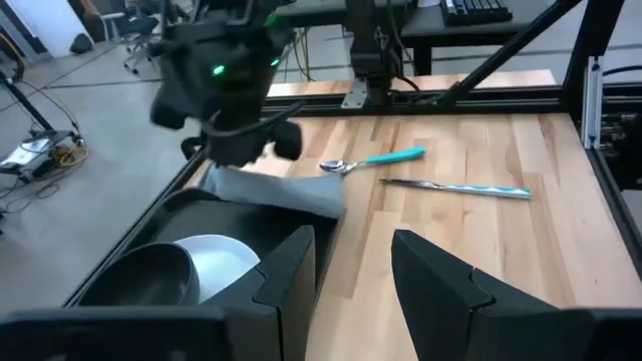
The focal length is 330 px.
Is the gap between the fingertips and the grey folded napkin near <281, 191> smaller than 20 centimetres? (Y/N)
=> N
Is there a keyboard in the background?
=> Yes, part of a black keyboard is visible at the top.
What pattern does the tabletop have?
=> Wood grain in joined strips
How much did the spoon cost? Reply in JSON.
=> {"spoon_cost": null, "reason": "The price can't be told from the photo."}
